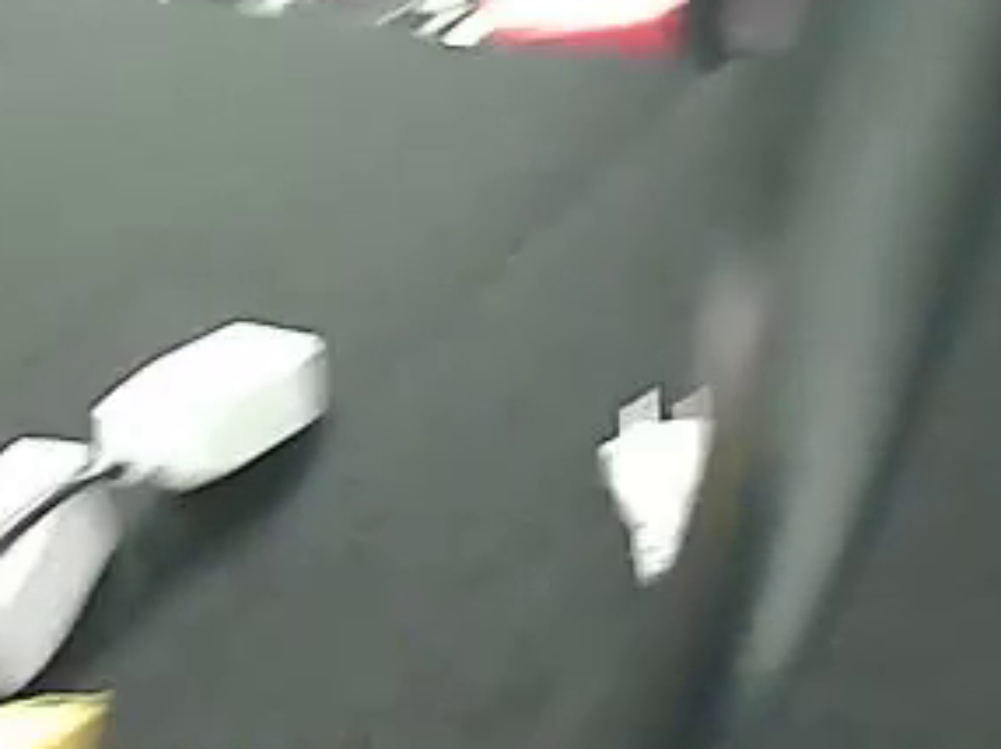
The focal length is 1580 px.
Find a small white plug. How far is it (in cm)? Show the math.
Pixel: (218, 404)
Edge pixels: (107, 460), (323, 352)
Apparent size = √((323 − 107)² + (460 − 352)²) = 241 px
Real size ≈ 5.9 cm
Depth = focal length × real size / apparent size = 1580 × 5.9 / 241 = 38.7 cm
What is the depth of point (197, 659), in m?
0.335
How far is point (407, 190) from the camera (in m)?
0.464
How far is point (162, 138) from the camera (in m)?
0.514
